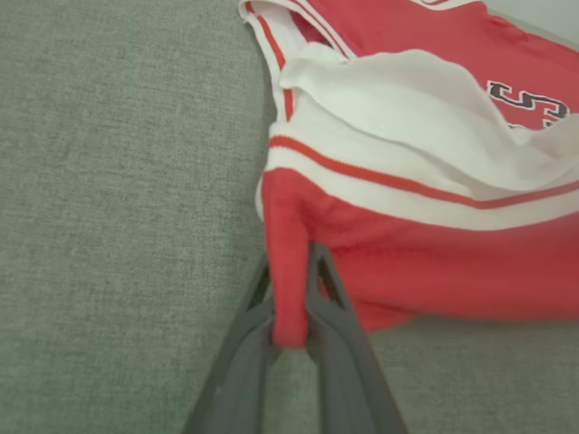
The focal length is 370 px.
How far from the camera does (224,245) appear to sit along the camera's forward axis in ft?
0.41

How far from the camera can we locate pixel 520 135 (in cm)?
14.9

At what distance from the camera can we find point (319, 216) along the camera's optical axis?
115 mm

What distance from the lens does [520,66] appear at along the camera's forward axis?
266mm

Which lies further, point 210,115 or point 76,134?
point 210,115

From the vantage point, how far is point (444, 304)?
0.420 feet

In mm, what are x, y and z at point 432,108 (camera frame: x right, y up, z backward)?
(57, 43, -150)

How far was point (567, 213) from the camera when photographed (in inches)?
6.08

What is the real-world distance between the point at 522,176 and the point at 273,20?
5.39 inches

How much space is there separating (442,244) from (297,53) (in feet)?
0.36

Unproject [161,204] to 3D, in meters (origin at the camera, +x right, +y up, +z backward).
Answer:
(-0.044, 0.004, -0.126)

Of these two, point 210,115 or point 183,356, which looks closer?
point 183,356

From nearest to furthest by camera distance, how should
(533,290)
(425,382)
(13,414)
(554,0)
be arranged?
1. (13,414)
2. (425,382)
3. (533,290)
4. (554,0)

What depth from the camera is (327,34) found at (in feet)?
0.62

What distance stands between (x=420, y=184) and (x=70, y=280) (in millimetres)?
122

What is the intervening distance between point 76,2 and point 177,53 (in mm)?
53

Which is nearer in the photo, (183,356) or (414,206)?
(183,356)

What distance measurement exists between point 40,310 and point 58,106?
0.252 feet

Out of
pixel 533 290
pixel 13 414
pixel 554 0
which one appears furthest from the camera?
pixel 554 0

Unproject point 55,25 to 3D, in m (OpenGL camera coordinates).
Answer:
(-0.099, 0.081, -0.156)

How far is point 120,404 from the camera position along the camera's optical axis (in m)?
0.09

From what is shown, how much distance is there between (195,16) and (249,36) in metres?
0.03

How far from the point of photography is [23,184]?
116 millimetres
